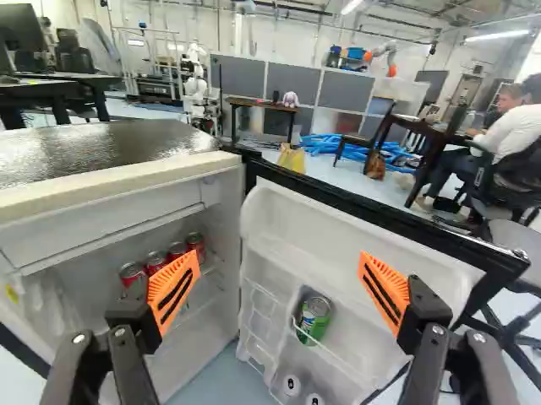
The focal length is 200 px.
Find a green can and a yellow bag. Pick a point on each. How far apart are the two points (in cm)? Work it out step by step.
Green can: pixel (316, 307), depth ≈ 42.7 cm
Yellow bag: pixel (292, 158), depth ≈ 227.8 cm
Difference in the image plane ≈ 79.8 cm
Depth difference = 227.8 − 42.7 = 185.1 cm
Straight-line distance = √(difference in the image plane² + depth difference²) = √(79.8² + 185.1²) = 201.6 cm
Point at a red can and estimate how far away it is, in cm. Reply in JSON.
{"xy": [132, 270], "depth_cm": 50.5}
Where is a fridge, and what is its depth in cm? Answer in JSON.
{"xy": [286, 235], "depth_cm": 44.8}
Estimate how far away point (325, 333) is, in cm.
45.4
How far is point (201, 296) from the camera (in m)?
0.752
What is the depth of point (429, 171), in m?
1.929
